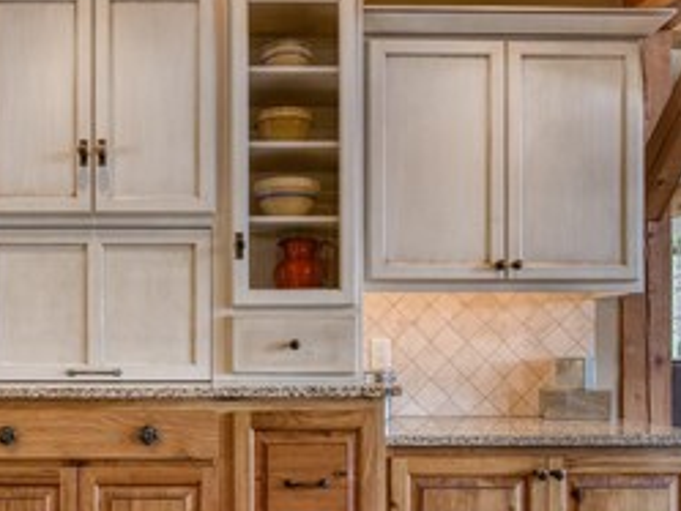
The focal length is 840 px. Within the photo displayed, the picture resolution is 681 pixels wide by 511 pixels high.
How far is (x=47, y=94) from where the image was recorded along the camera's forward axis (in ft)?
8.79

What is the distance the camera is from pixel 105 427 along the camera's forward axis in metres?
2.43

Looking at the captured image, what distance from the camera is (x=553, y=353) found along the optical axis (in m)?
3.46

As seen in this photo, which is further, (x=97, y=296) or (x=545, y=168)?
(x=545, y=168)

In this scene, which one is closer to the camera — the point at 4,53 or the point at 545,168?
the point at 4,53

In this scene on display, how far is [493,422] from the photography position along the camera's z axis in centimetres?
316

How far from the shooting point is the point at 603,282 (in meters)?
3.17

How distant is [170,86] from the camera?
9.02ft

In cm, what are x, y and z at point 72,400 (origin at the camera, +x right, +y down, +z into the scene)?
(-81, 44, 242)

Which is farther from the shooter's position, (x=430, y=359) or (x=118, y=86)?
(x=430, y=359)

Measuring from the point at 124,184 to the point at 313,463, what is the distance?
1.07 meters

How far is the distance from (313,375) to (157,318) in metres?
0.54

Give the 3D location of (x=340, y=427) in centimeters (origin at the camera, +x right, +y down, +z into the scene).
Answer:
(-1, 53, 256)

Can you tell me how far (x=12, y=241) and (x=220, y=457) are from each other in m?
0.98

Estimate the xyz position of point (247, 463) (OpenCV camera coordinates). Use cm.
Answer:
(-28, 63, 249)

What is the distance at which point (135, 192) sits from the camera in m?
2.69

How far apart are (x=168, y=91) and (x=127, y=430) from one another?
111 centimetres

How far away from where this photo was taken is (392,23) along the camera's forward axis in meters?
3.09

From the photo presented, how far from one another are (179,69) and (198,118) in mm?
171

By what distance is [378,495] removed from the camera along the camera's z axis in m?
2.56

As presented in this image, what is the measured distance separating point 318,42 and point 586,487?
1725 mm
